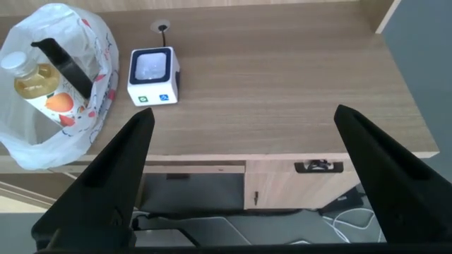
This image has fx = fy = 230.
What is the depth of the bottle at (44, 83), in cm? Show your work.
True size ≈ 6.9 cm
Edges: (29, 102), (56, 69)
Apparent size = sqrt((56 - 29)^2 + (102 - 69)^2) = 43 px
Depth = focal length * true size / apparent size = 230 * 6.9 / 43 = 36.9 cm
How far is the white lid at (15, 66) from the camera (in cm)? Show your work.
True size ≈ 3.4 cm
Edges: (10, 73), (25, 55)
Apparent size = sqrt((25 - 10)^2 + (73 - 55)^2) = 23 px
Depth = focal length * true size / apparent size = 230 * 3.4 / 23 = 34.0 cm
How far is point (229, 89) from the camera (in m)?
0.513
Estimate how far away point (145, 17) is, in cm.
67.6
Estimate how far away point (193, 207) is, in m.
1.058
